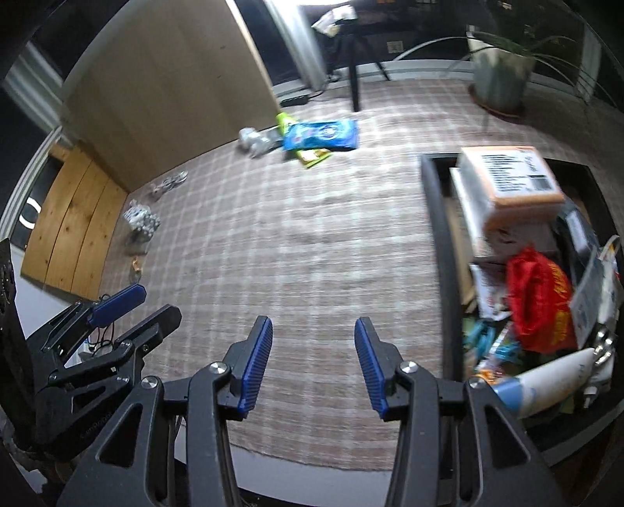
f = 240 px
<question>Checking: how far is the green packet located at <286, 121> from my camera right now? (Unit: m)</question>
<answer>0.373 m</answer>
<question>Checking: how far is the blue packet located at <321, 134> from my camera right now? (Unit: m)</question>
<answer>0.340 m</answer>
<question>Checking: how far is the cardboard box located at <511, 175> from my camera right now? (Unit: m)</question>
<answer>0.158 m</answer>
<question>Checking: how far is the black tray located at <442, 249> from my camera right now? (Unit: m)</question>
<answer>0.199 m</answer>
